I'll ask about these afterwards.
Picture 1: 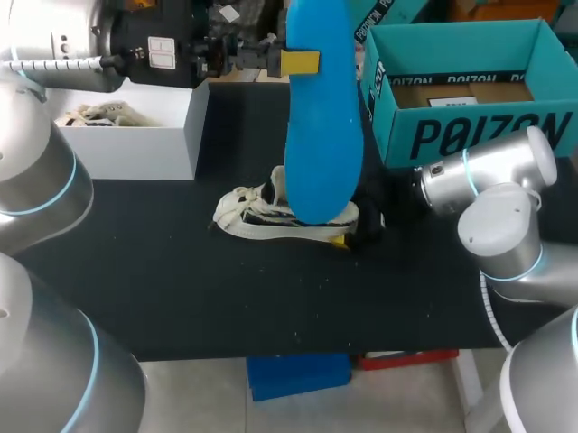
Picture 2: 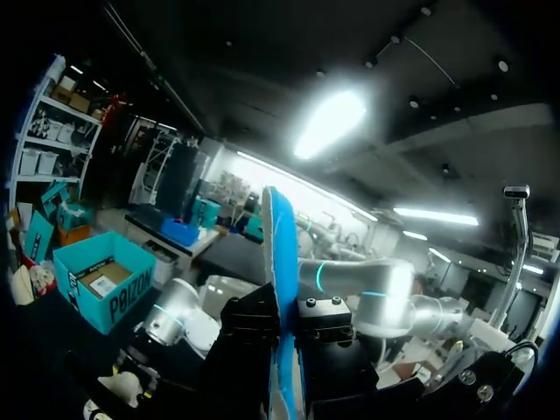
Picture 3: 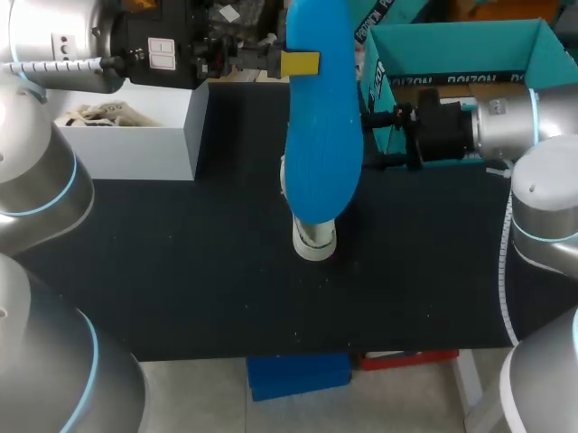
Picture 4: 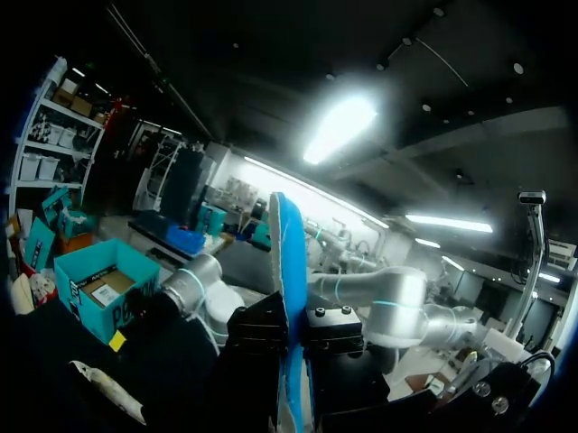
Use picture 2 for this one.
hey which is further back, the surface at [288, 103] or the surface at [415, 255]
the surface at [415, 255]

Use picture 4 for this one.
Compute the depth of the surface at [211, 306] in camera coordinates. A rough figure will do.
0.4m

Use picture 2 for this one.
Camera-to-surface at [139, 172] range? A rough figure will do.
3.2m

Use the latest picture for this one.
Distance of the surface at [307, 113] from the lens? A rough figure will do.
3.0m

